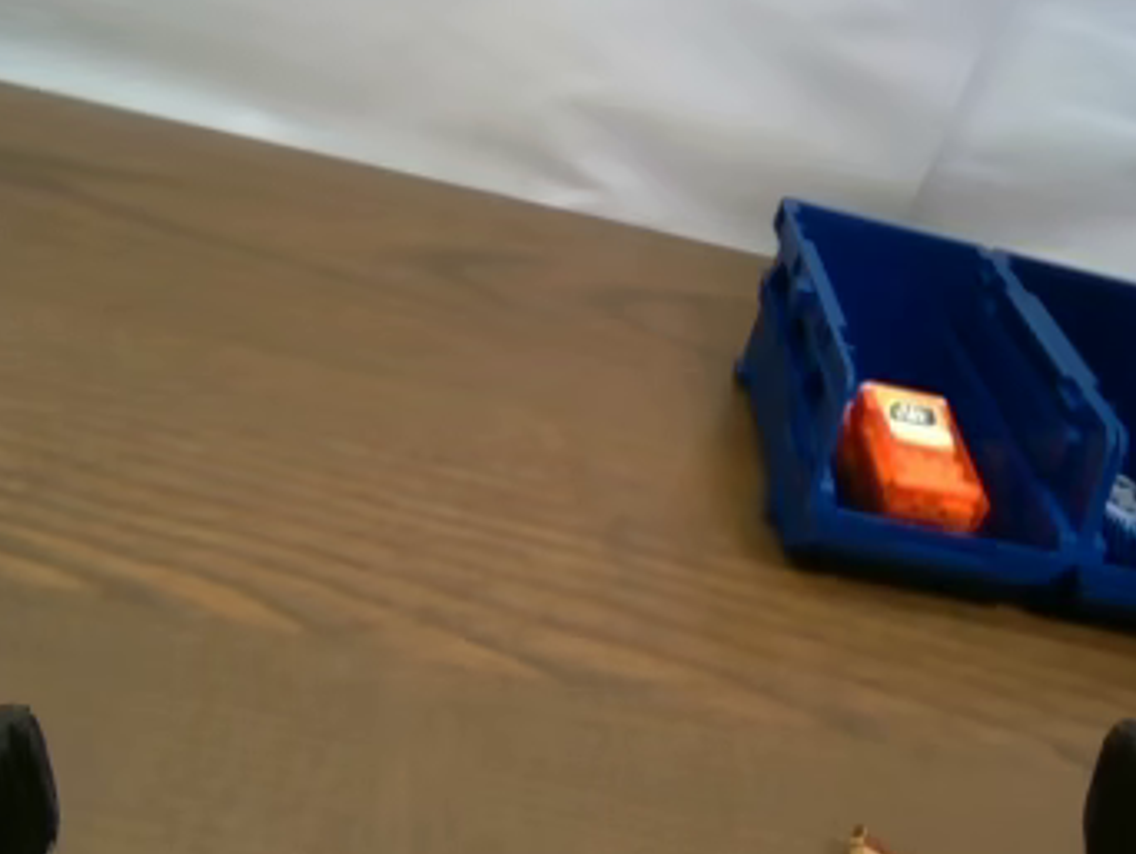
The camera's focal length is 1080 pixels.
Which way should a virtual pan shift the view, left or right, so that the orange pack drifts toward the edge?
left
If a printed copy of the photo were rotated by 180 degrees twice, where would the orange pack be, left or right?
right
